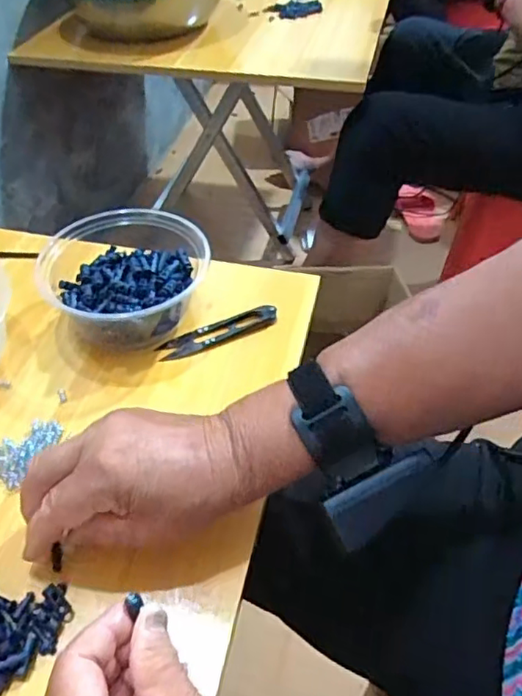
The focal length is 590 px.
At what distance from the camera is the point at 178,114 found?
1.54 meters

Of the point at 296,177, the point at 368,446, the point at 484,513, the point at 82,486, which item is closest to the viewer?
the point at 82,486

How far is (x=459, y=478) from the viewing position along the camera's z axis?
15.99 inches

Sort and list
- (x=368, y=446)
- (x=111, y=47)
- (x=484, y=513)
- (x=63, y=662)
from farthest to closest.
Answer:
(x=111, y=47), (x=484, y=513), (x=368, y=446), (x=63, y=662)

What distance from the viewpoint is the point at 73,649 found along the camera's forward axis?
267mm

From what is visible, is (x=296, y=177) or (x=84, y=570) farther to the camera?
(x=296, y=177)

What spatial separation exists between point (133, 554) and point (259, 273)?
0.905 feet

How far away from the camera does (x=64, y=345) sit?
468mm

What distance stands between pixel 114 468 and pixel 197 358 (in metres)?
0.17

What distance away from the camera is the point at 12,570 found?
34.6cm

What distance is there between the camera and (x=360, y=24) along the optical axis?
105.8 cm

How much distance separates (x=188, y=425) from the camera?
337 mm

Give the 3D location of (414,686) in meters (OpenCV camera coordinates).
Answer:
(0.095, 0.213, 0.394)

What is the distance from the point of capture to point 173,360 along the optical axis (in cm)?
45.9

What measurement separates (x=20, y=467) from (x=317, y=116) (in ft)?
4.19

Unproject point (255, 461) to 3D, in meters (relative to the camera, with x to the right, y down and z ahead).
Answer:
(-0.003, 0.061, 0.323)

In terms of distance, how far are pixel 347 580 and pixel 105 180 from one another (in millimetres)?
1214

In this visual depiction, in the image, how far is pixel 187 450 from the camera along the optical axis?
0.32m

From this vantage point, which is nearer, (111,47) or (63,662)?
(63,662)

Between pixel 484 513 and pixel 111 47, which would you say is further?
pixel 111 47

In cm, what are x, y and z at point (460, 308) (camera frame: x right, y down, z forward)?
(10.4, -2.1, 31.7)

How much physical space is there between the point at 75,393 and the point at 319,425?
0.20 metres

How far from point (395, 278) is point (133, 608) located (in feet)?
2.44
